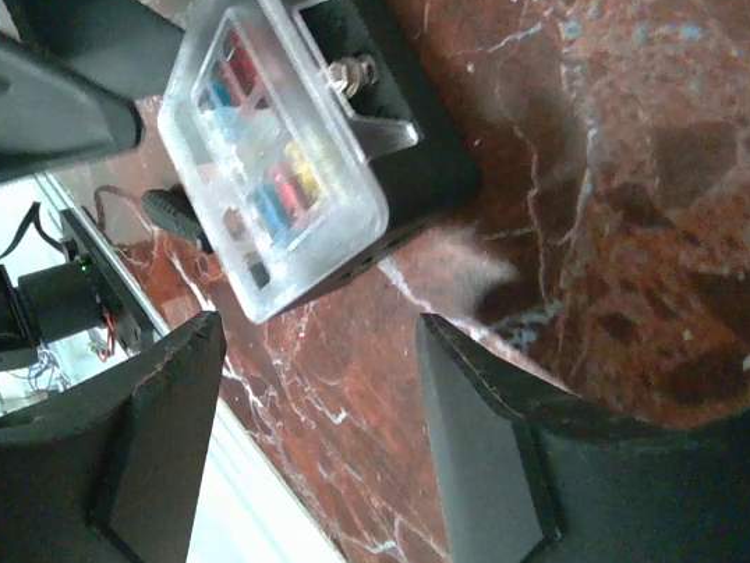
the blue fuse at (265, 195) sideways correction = left: 11 mm
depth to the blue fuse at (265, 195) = 154 mm
